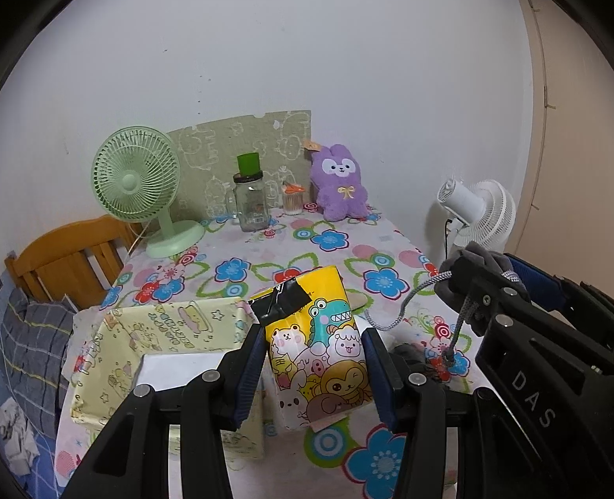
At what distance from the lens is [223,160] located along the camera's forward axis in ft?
2.017

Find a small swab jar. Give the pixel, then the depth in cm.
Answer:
(293, 200), 63.4 cm

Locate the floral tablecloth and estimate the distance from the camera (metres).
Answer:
[329, 242], 0.521 metres

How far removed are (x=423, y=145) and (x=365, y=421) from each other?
2.609ft

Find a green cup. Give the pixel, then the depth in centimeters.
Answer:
(248, 165), 51.2 centimeters

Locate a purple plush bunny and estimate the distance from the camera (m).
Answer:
(340, 187), 0.588 m

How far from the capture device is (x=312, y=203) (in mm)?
725

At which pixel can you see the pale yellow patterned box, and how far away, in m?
(153, 332), 0.247 m

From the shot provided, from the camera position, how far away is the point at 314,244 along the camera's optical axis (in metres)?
0.517

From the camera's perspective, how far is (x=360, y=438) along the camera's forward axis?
0.620 feet

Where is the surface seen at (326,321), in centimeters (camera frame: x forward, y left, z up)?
(10.8, -0.9, -3.3)

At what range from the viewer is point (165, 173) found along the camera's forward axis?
408 millimetres

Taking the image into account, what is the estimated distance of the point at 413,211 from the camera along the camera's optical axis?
821mm

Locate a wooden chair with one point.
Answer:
(66, 261)

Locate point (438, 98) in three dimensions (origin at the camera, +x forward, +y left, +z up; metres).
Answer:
(0.604, -0.432, 0.517)

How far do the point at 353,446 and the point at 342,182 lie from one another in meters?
0.551

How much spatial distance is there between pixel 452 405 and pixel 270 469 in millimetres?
215

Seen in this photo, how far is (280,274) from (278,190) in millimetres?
343

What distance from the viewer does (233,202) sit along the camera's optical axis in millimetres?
684

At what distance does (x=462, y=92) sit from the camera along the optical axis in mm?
593

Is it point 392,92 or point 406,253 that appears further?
point 392,92

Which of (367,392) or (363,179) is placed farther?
(363,179)
